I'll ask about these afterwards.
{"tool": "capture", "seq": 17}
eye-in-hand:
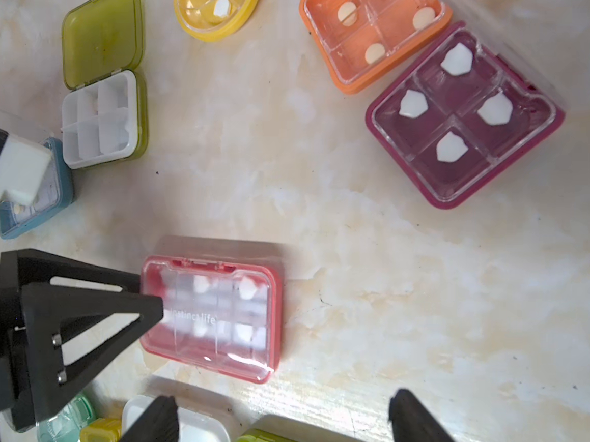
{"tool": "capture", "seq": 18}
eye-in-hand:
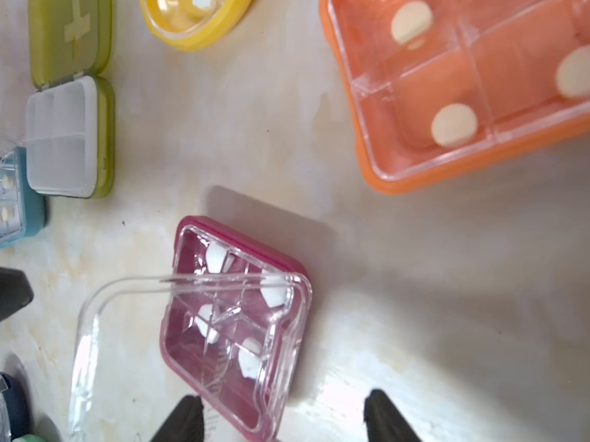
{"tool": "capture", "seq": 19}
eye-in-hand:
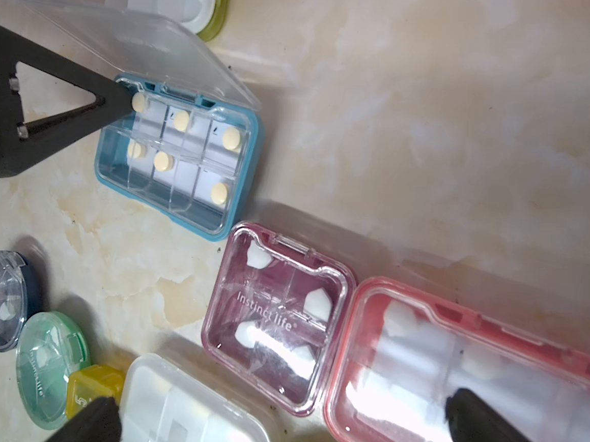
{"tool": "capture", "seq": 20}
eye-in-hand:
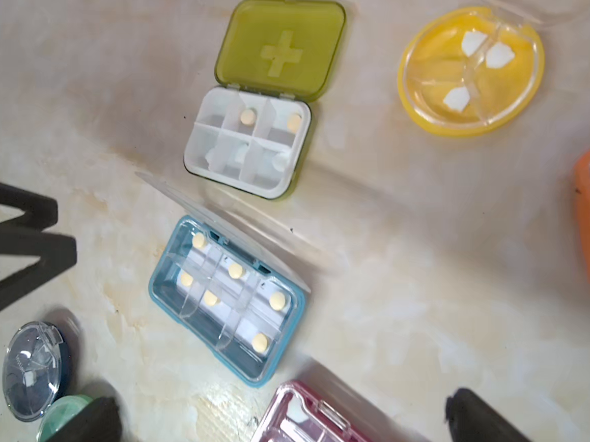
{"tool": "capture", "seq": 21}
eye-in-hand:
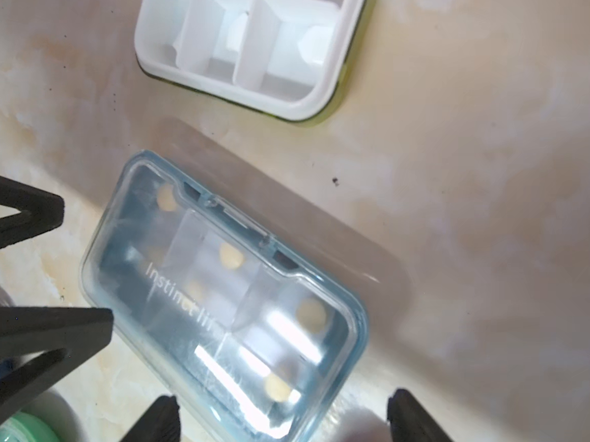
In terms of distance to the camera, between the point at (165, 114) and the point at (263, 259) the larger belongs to the point at (165, 114).
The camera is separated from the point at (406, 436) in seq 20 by 19.4 cm.
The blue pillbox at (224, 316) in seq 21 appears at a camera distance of 14.7 cm.
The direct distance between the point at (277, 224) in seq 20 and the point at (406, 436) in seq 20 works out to 14.6 cm.
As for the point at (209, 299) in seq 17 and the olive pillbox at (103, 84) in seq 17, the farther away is the olive pillbox at (103, 84) in seq 17.
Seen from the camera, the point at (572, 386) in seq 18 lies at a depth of 9.2 cm.
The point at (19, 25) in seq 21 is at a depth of 20.7 cm.
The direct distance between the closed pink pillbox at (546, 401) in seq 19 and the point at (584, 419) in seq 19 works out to 1.2 cm.
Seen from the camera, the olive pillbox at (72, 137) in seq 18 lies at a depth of 21.0 cm.
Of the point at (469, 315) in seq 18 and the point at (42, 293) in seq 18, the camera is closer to the point at (469, 315) in seq 18.
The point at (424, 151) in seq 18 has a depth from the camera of 9.9 cm.
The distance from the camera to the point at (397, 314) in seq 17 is 19.9 cm.
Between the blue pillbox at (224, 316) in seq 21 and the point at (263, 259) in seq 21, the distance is 3.1 cm.
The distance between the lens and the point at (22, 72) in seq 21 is 20.6 cm.
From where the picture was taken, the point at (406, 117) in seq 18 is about 10.3 cm away.
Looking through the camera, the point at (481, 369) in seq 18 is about 10.4 cm away.
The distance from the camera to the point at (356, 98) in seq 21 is 12.7 cm.
